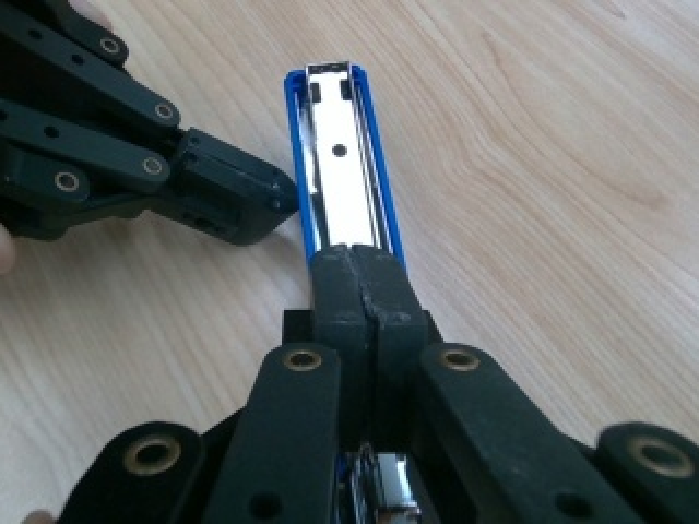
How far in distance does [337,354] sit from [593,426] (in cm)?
10.8

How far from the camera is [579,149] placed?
0.600 ft

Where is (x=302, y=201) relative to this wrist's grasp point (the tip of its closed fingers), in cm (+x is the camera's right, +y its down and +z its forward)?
(-1.2, -2.1, 0.5)

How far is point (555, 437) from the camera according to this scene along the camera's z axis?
0.056 metres

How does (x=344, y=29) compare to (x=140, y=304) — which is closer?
(x=140, y=304)

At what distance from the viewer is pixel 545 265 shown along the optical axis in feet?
0.534

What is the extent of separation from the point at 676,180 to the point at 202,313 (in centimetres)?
17.4

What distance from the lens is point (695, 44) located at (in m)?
0.208

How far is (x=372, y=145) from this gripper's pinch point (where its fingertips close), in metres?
0.037

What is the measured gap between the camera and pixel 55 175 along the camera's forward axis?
0.097 m

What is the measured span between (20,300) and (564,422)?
174mm

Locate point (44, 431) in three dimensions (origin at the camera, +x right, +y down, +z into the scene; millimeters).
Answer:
(-90, 50, 133)

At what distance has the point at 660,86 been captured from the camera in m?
0.197

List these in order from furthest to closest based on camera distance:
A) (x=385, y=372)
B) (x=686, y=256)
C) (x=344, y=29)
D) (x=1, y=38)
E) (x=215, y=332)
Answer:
(x=344, y=29), (x=686, y=256), (x=215, y=332), (x=1, y=38), (x=385, y=372)

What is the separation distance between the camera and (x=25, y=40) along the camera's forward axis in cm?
10.5

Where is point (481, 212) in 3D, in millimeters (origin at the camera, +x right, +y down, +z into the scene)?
(46, -17, 170)

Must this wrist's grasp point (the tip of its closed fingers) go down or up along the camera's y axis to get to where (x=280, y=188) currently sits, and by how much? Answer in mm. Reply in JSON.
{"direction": "up", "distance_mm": 29}

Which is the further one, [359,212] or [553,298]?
[553,298]

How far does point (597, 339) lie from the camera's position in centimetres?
15.4

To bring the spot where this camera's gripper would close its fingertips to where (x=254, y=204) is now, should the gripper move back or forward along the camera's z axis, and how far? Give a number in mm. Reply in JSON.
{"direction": "forward", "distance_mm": 23}

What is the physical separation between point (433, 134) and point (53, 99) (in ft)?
0.415

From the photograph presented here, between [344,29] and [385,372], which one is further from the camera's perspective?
[344,29]

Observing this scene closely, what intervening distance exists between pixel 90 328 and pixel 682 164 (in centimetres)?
21.5

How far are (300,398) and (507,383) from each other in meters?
0.028

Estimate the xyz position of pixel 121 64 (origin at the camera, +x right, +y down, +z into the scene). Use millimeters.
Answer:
(-62, -54, 124)

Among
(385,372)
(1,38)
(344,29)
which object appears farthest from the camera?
(344,29)

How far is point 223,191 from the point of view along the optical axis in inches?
5.13
